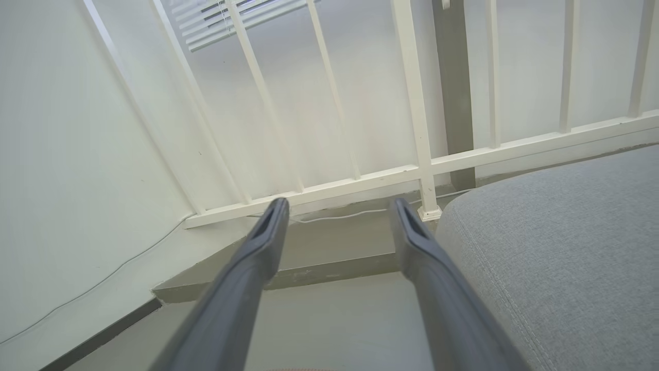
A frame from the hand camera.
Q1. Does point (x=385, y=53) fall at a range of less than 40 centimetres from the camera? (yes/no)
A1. no

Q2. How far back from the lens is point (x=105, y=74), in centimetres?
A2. 72.0

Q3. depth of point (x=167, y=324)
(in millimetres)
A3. 822

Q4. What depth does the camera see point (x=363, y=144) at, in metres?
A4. 0.967

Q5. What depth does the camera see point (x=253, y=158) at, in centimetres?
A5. 104.6

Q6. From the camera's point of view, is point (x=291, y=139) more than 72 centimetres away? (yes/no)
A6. yes

